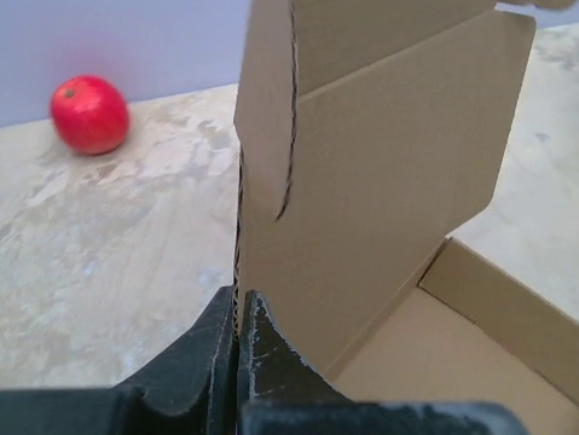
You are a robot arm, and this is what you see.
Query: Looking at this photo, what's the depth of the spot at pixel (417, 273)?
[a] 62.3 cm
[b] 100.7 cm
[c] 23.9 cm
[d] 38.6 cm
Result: d
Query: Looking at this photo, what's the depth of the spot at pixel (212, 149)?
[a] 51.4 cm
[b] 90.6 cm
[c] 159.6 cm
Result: a
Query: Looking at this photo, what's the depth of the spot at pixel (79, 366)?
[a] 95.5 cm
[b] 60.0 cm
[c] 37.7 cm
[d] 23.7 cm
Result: c
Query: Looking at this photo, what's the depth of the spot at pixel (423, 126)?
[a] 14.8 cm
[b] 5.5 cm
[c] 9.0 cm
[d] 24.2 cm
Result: d
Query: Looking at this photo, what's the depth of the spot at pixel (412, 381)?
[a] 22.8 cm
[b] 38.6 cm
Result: b
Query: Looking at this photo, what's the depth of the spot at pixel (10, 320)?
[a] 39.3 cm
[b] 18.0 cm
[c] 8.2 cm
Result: a
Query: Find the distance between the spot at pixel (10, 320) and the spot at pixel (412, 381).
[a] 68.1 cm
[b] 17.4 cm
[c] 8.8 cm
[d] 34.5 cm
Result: d
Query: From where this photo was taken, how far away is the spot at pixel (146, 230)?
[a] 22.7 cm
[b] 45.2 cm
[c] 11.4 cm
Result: b
